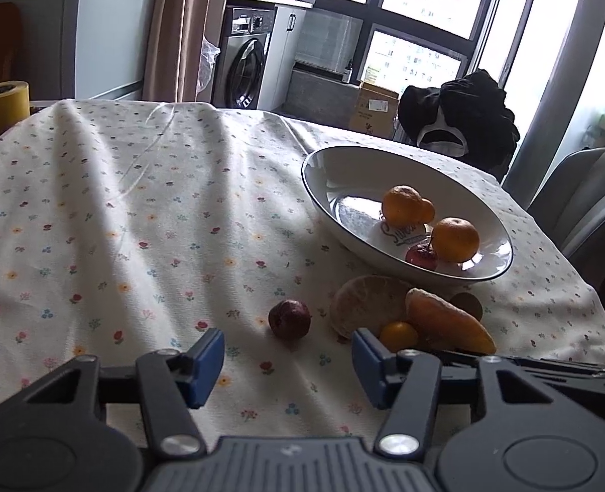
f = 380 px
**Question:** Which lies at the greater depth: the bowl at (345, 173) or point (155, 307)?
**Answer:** the bowl at (345, 173)

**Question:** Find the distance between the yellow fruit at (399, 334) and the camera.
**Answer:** 21.4 cm

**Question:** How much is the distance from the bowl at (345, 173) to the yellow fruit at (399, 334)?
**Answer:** 19.7 cm

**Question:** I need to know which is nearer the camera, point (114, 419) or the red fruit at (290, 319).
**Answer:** point (114, 419)

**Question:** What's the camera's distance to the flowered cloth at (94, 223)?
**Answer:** 23.3 cm

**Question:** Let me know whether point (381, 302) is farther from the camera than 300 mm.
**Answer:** no

